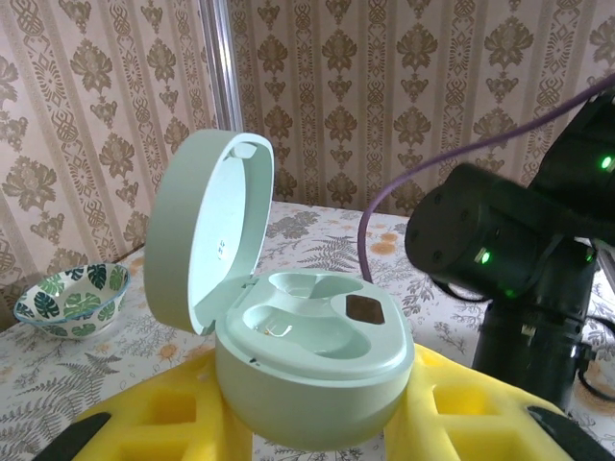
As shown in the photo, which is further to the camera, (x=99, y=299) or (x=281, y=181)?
(x=281, y=181)

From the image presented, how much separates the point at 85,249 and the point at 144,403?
604 millimetres

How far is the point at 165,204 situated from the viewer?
0.07 metres

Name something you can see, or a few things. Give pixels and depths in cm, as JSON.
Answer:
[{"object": "charging case", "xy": [322, 365], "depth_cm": 6.0}]

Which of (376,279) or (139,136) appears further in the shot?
(139,136)

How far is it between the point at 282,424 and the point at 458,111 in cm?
68.8

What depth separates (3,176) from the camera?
0.46m

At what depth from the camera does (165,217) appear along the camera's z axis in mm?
72

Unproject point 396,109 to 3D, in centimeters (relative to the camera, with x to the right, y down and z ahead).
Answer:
(15.9, -22.5, 69.3)

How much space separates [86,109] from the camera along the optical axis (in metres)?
0.55

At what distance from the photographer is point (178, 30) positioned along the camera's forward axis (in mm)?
689

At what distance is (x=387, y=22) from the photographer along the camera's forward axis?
63.8 cm

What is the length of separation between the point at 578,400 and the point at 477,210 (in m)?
0.27

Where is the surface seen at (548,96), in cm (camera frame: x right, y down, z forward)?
(37.7, -21.4, 58.9)

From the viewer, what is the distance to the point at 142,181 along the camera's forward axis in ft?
2.17

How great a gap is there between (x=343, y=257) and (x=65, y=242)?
416mm

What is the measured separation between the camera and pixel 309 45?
2.322 feet

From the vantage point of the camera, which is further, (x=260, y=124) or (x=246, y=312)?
(x=260, y=124)
